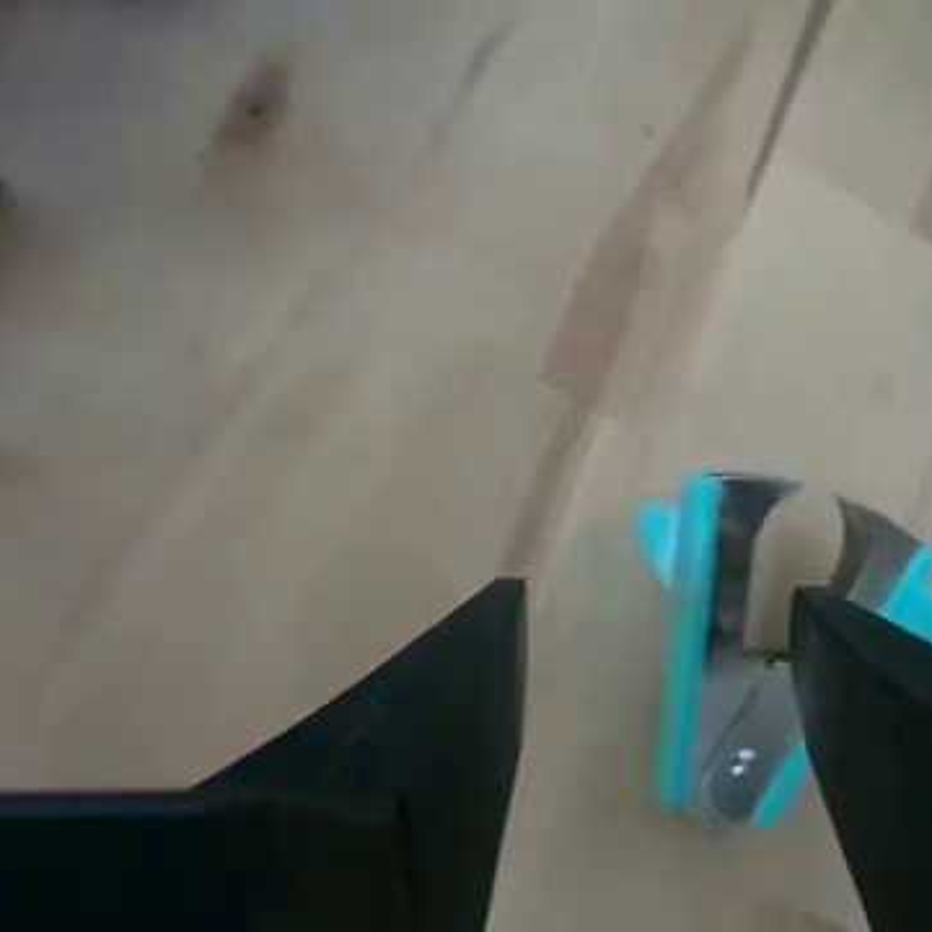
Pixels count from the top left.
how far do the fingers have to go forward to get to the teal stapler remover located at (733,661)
2.6 centimeters along the approach axis.
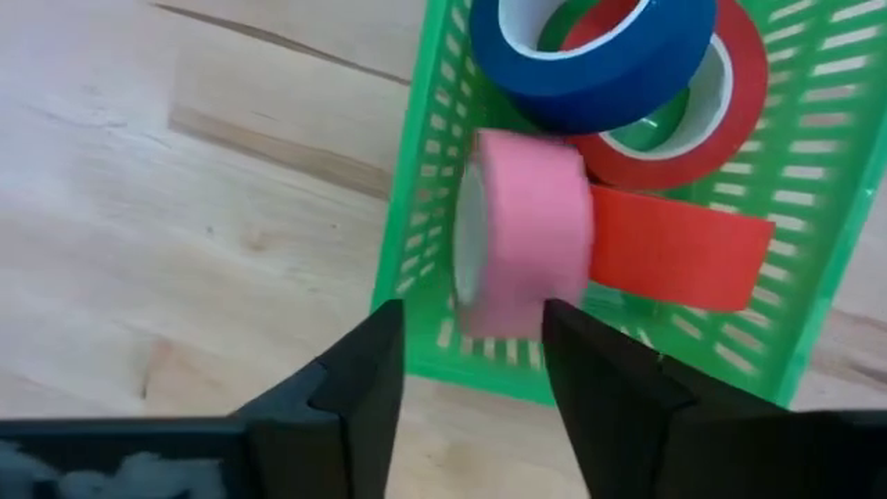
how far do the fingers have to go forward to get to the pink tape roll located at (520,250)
0.9 centimeters along the approach axis.
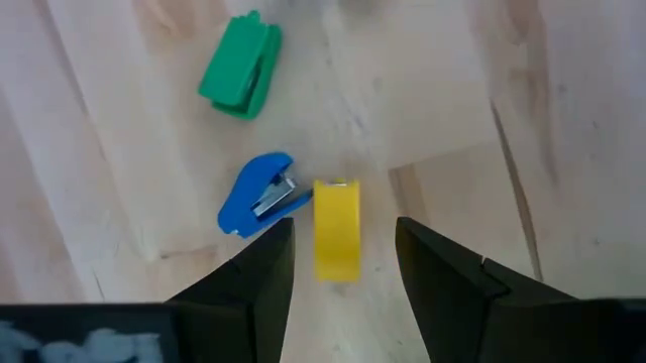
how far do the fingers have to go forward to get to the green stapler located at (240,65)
3.3 centimeters along the approach axis.
